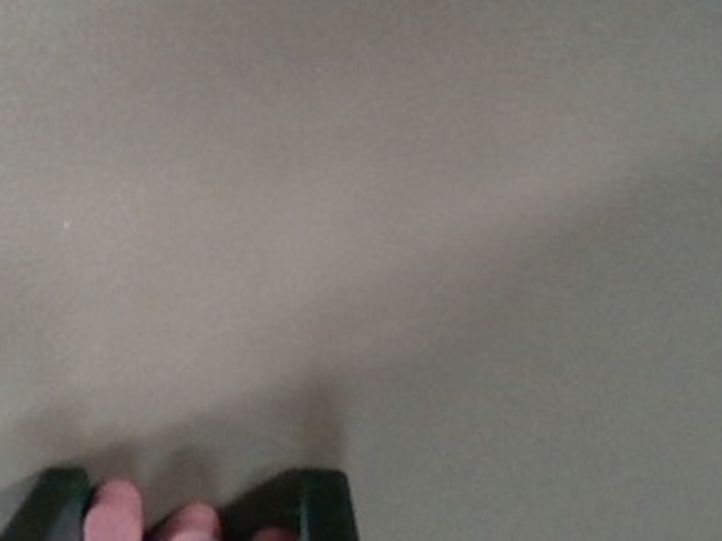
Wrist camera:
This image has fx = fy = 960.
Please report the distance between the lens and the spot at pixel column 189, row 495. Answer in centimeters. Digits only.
15.8
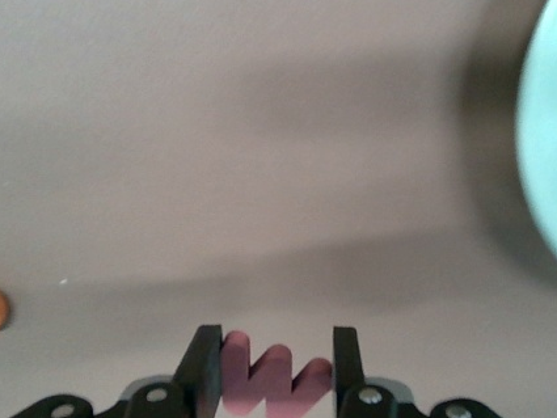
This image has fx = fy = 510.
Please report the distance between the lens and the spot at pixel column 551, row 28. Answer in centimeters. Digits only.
17.1
